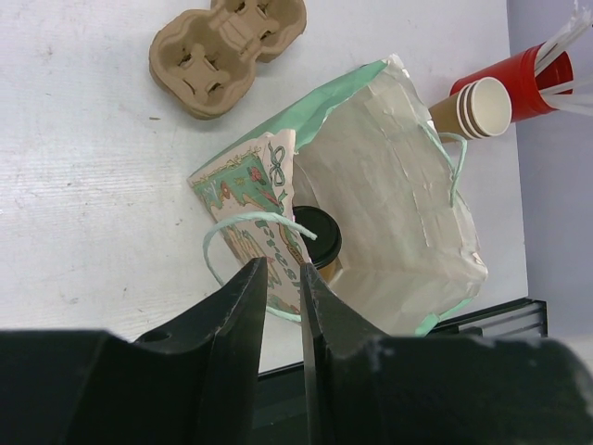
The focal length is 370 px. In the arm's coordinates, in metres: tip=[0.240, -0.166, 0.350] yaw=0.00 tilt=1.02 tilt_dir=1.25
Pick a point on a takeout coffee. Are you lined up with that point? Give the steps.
Takeout coffee: pixel (326, 228)
Where the gripper would land if lowered vertically: (168, 253)
Error right in the image ~ 0.159 m
Error up in the image ~ 0.031 m
Image right, in the arm's axes = (cos(yaw), sin(yaw)) = (cos(0.00), sin(0.00)) = (1.000, 0.000)
Image up, in the arm's axes = (-sin(yaw), cos(yaw)) = (0.000, 1.000)
Move = error right * image right + error up * image up = 0.159 * (1.000, 0.000) + 0.031 * (0.000, 1.000) = (0.159, 0.031) m
New position = tip + move = (0.240, -0.166) + (0.159, 0.031) = (0.399, -0.135) m
Length of the move = sqrt(0.159**2 + 0.031**2) = 0.162 m
Lined up (within 0.02 m)? 0.162 >= 0.02, so no
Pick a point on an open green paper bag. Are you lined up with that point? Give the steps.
Open green paper bag: pixel (398, 185)
Where the gripper would land if lowered vertically: (168, 253)
Error right in the image ~ 0.184 m
Error up in the image ~ 0.069 m
Image right, in the arm's axes = (cos(yaw), sin(yaw)) = (cos(0.00), sin(0.00)) = (1.000, 0.000)
Image up, in the arm's axes = (-sin(yaw), cos(yaw)) = (0.000, 1.000)
Move = error right * image right + error up * image up = 0.184 * (1.000, 0.000) + 0.069 * (0.000, 1.000) = (0.184, 0.069) m
New position = tip + move = (0.240, -0.166) + (0.184, 0.069) = (0.424, -0.097) m
Length of the move = sqrt(0.184**2 + 0.069**2) = 0.197 m
Lined up (within 0.02 m)? 0.197 >= 0.02, so no
